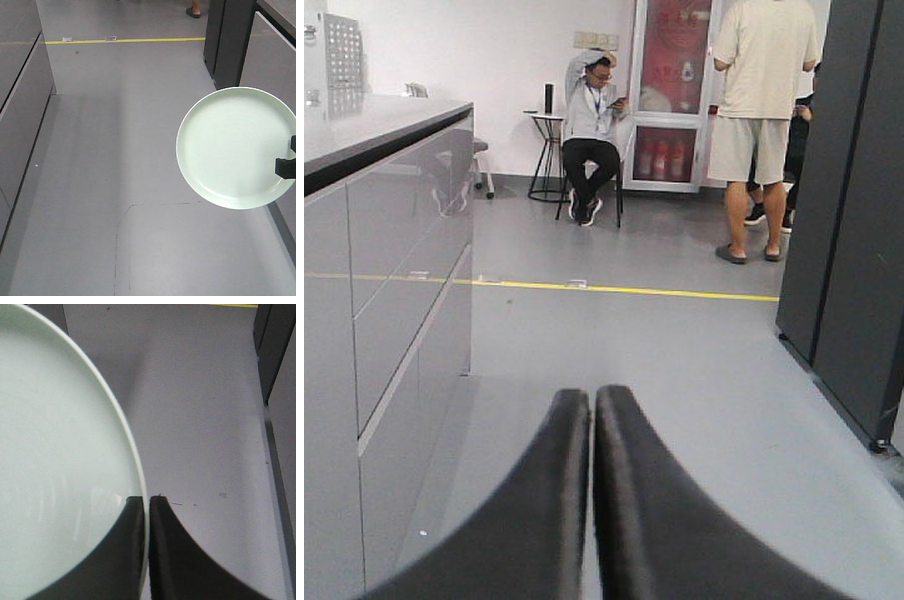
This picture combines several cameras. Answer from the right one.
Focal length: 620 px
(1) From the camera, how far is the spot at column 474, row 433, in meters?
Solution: 1.702m
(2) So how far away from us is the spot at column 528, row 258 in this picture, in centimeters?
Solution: 330.6cm
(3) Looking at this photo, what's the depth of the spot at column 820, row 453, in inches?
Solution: 69.9in
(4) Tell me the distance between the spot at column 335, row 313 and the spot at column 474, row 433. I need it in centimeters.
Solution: 104.7cm
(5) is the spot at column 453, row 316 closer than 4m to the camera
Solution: Yes
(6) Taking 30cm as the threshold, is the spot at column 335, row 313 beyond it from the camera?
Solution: Yes
